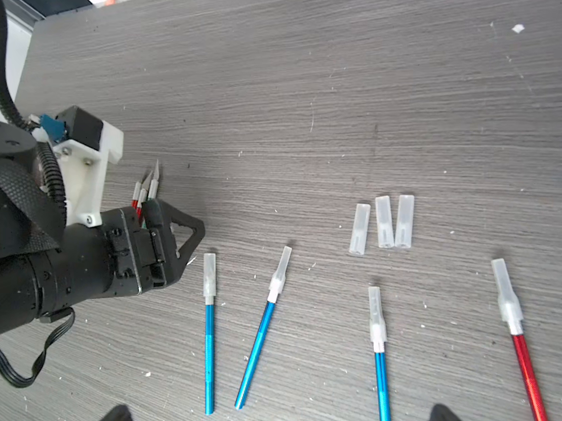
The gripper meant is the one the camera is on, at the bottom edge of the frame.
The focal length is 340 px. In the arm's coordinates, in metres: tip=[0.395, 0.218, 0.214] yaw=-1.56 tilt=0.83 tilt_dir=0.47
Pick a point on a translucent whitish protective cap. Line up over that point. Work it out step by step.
Translucent whitish protective cap: at (361, 218)
Spot straight below the gripper: (397, 358)
Gap right in the picture ≈ -0.022 m
Gap up in the picture ≈ 0.108 m
Picture right, in the arm's axes = (cos(yaw), sin(yaw)) = (cos(-1.56), sin(-1.56)) = (0.011, -1.000)
Picture up, in the arm's axes = (-sin(yaw), cos(yaw)) = (1.000, 0.011)
Move = gap right × picture right + gap up × picture up = -0.022 × (0.011, -1.000) + 0.108 × (1.000, 0.011) = (0.108, 0.023) m
New position = tip + move = (0.395, 0.218) + (0.108, 0.023) = (0.503, 0.241) m
Length of the move = √(0.108² + 0.023²) = 0.110 m
Already lined up (within 0.02 m)? 0.110 ≥ 0.02, so no
